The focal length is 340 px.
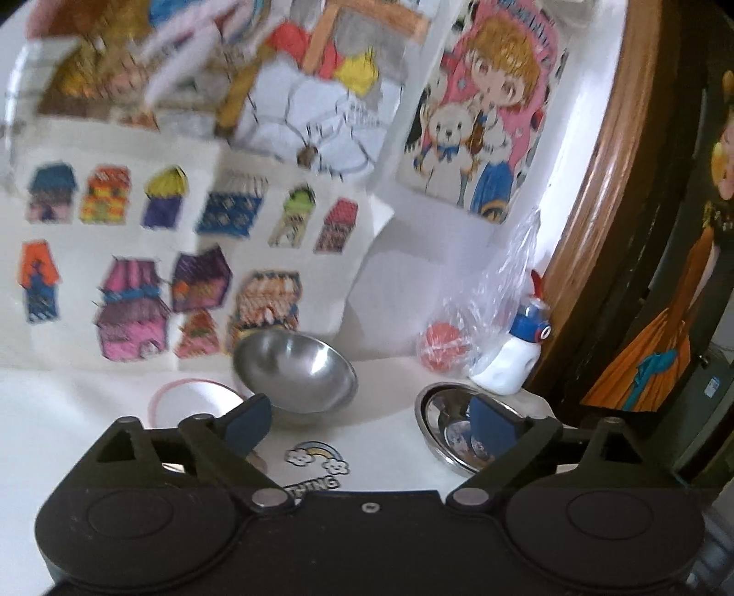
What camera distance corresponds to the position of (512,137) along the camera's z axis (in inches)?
16.85

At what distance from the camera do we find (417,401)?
15.22 inches

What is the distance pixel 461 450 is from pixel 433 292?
240 mm

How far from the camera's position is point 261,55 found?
0.707 ft

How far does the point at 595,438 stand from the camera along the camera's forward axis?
0.074 metres

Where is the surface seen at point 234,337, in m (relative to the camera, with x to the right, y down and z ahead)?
(-0.146, 0.024, 0.351)

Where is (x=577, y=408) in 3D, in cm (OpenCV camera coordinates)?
(56.8, 25.4, 79.5)

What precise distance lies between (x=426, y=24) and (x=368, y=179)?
0.646 ft

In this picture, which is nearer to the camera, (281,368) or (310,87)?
(310,87)

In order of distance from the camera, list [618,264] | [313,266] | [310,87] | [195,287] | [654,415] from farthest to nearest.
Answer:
[654,415]
[618,264]
[313,266]
[195,287]
[310,87]

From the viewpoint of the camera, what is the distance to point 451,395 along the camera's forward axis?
0.425m

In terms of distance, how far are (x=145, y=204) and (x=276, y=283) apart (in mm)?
162

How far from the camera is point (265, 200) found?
29.7 cm

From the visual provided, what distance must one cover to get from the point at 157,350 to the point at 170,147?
7.92 inches

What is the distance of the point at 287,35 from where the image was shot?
21.5cm

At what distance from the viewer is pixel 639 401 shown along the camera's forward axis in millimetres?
873

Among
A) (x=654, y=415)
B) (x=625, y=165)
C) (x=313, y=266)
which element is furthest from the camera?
(x=654, y=415)

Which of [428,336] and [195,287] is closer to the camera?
[195,287]

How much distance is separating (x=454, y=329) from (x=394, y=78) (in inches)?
13.56

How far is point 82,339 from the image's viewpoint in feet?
0.808

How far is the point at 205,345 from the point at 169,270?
96mm

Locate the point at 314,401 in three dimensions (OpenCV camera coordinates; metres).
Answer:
(-0.056, 0.087, 0.336)

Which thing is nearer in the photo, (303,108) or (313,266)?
(303,108)
